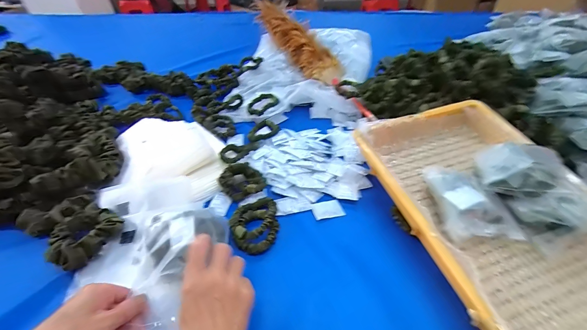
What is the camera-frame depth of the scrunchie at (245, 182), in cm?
46.3
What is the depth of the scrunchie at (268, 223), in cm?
41.8
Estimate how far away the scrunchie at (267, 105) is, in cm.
65.0
